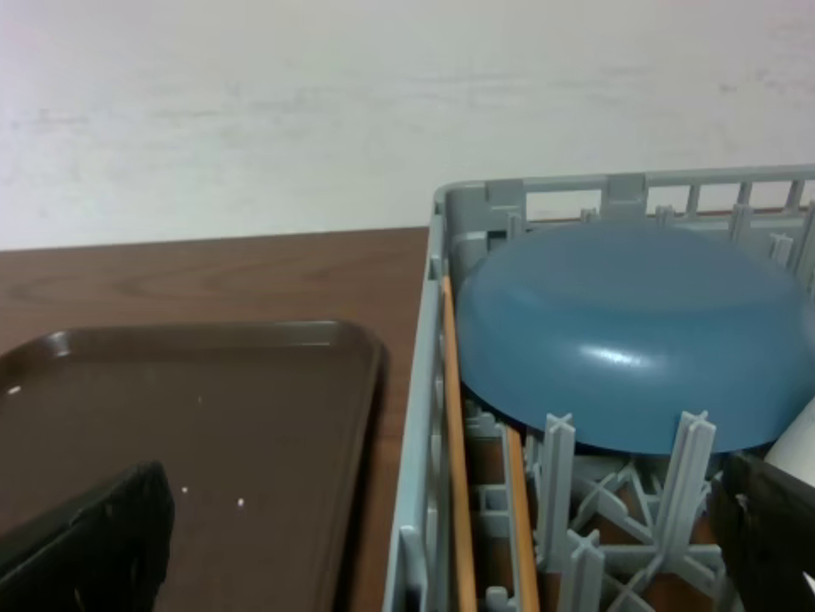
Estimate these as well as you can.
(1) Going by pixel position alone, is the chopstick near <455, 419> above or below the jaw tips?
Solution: above
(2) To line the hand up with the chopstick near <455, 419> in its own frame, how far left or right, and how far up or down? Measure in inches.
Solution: right: 0.4 / down: 3.4
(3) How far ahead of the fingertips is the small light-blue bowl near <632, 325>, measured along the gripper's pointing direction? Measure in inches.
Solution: 5.7
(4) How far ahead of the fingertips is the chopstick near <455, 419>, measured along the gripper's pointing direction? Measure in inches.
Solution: 5.6
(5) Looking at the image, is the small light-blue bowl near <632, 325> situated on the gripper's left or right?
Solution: right
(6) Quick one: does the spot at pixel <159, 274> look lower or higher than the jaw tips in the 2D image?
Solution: higher
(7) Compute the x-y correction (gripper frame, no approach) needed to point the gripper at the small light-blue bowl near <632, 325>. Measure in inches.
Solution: right: 3.4 / down: 1.5
